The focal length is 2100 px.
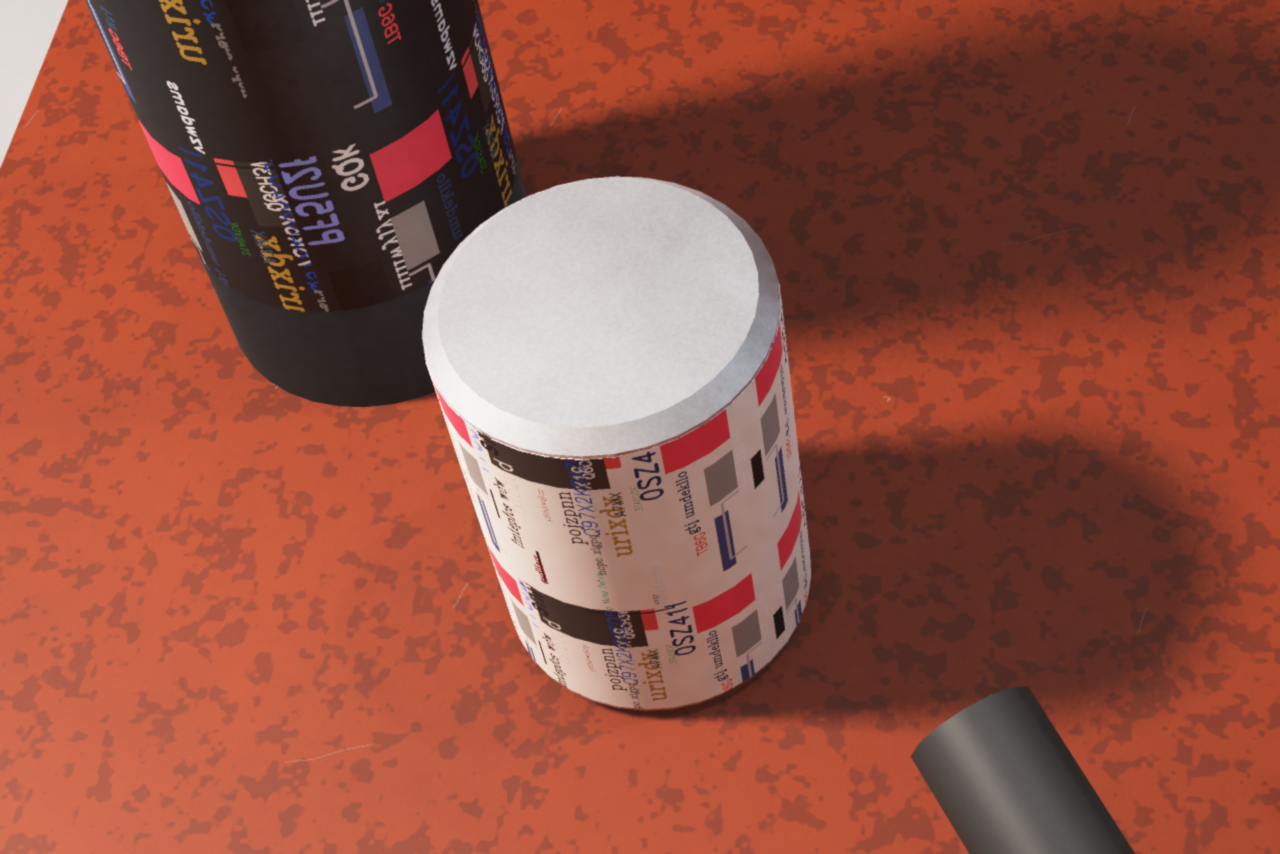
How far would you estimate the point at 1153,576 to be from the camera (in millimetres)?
499

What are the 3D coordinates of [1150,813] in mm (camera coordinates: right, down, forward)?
(113, 85, 463)

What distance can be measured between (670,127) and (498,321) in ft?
0.643

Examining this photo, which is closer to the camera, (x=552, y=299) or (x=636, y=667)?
(x=552, y=299)

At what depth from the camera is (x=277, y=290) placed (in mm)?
525

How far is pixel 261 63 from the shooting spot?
460 millimetres

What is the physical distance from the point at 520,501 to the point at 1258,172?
252 mm

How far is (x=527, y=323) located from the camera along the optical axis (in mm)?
425

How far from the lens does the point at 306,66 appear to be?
18.24 inches

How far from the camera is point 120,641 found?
1.722 ft

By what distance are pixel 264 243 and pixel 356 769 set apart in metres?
0.128

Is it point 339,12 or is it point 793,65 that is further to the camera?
point 793,65

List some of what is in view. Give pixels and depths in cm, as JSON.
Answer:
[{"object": "can", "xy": [627, 436], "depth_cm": 40.8}]

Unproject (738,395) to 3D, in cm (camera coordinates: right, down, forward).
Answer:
(1.9, -0.6, 41.4)

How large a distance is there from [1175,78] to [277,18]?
10.64 inches

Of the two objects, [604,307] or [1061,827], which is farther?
[604,307]

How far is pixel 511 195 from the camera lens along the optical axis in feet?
1.788

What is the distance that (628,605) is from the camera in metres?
0.452
